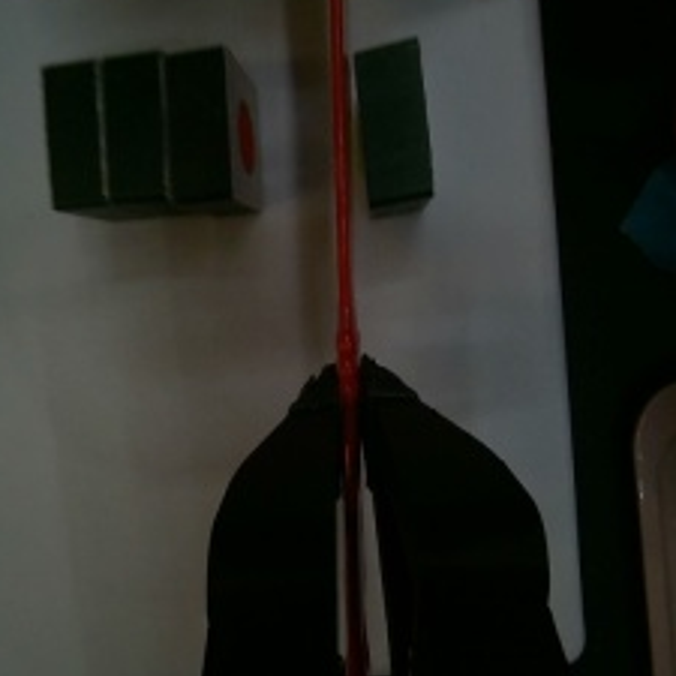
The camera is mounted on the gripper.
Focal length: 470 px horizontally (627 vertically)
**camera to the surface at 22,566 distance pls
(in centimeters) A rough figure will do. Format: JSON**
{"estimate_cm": 22}

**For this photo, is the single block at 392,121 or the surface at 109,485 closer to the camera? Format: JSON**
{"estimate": "single block at 392,121"}

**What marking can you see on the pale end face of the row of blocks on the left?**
A red round spot.

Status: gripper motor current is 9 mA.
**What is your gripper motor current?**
9 mA.

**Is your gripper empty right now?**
No, it isn't.

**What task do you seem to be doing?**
I seem to be using a thin red object held in my gripper to work with blocks on a white surface.

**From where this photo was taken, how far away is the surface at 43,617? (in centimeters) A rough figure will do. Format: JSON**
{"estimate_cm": 22}

